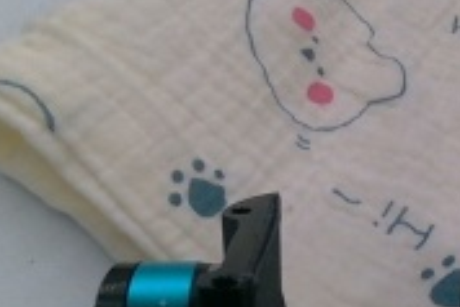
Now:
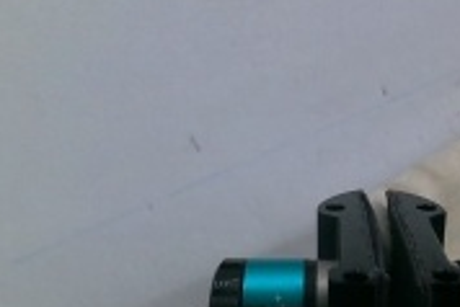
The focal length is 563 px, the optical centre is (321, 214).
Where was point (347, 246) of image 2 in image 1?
on the gripper
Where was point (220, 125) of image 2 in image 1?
out of view
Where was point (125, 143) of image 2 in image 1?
out of view
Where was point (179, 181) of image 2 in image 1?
out of view
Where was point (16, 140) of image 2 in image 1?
out of view
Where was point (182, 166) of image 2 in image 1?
out of view
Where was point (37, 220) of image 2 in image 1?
out of view
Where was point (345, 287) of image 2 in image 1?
on the gripper
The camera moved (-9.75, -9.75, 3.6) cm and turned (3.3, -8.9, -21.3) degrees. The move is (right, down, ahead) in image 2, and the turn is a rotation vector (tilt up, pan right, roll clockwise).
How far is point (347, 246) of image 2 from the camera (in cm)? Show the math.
In image 1: it moves with the camera, so can't triangulate
Depth by eye ≈ 8.9 cm
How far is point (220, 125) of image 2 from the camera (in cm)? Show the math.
In image 1: out of view, so can't triangulate
Depth by eye ≈ 16.2 cm
